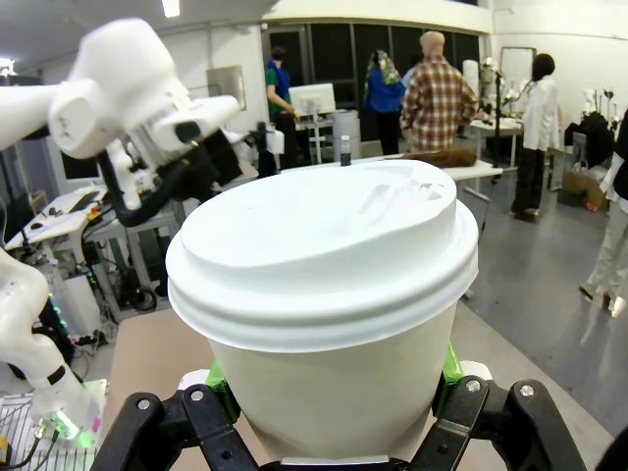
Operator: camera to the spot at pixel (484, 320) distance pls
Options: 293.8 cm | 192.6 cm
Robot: 192.6 cm
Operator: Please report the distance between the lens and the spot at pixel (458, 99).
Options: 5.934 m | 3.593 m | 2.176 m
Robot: 2.176 m
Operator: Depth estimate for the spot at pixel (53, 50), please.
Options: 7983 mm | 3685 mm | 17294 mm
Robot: 3685 mm
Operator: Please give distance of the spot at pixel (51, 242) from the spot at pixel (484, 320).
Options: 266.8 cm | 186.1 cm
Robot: 266.8 cm
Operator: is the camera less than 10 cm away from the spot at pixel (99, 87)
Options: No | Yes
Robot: No
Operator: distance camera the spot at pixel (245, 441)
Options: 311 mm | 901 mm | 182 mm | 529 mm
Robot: 529 mm
